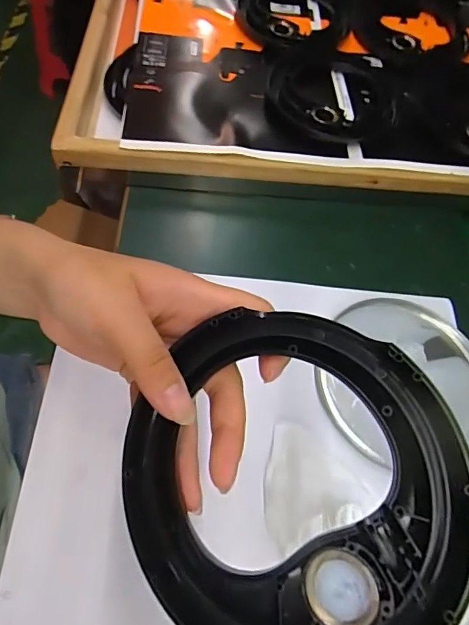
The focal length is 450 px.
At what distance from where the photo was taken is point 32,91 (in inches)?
61.11

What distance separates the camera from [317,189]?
43.6 centimetres

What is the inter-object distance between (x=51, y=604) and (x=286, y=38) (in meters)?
0.531

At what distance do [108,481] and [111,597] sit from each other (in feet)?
0.204

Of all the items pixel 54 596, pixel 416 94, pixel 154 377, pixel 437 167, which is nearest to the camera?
pixel 154 377

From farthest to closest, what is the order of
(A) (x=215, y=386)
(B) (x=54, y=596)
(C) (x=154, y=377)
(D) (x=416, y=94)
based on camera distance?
(D) (x=416, y=94)
(B) (x=54, y=596)
(A) (x=215, y=386)
(C) (x=154, y=377)

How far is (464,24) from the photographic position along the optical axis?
1.755 ft

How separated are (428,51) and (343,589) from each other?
52.2 cm

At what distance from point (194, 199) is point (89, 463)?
9.92 inches

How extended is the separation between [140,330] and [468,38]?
1.752ft

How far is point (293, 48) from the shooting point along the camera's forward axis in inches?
17.83

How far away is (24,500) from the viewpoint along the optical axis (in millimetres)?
305

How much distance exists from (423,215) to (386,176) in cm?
6.4

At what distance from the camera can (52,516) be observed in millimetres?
305

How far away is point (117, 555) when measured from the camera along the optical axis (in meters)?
0.305

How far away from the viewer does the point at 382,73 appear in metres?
0.472

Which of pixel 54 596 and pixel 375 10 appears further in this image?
pixel 375 10

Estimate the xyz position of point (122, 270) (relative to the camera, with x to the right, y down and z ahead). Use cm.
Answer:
(-5.4, -2.0, 20.7)

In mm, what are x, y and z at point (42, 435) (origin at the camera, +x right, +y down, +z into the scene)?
(-137, 84, 321)

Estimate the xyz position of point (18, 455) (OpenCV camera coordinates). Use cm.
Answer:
(-22.3, 14.2, 46.4)

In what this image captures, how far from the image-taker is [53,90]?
4.368ft

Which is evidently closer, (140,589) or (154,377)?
(154,377)

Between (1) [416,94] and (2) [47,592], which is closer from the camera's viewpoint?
(2) [47,592]
